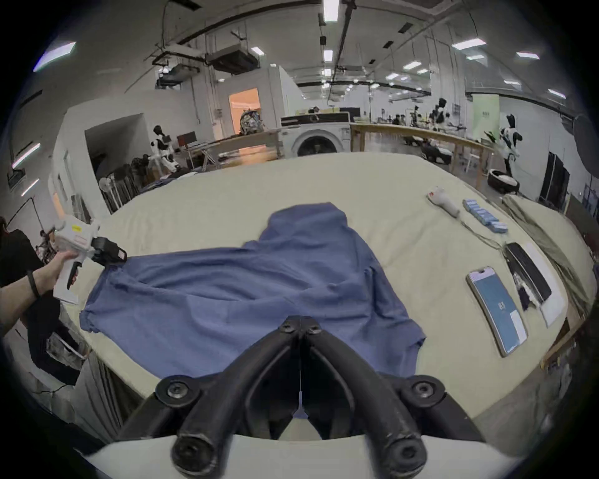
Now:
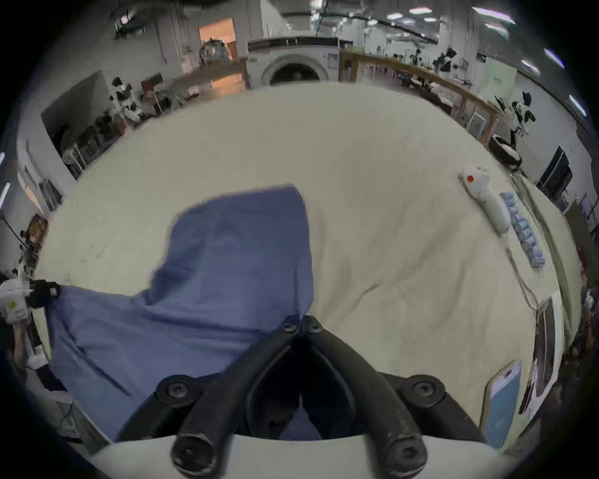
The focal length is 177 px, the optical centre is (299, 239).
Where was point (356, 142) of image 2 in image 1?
[364, 186]
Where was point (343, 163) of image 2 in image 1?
[358, 195]
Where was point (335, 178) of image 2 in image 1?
[354, 201]
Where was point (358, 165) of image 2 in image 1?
[365, 196]
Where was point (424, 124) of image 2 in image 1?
[408, 172]
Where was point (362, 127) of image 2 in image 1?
[367, 179]
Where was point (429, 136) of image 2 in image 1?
[410, 178]
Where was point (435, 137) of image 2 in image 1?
[415, 178]
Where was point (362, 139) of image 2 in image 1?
[367, 184]
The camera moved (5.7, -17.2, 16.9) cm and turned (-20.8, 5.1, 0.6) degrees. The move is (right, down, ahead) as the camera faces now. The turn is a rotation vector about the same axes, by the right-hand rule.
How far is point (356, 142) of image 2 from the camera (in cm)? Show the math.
Match in image 1: (364, 186)
Lens distortion: too large to triangulate
Depth ≈ 25.8 cm
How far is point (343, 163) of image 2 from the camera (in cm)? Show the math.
Match in image 1: (358, 195)
Lens distortion: too large to triangulate
Depth ≈ 22.9 cm
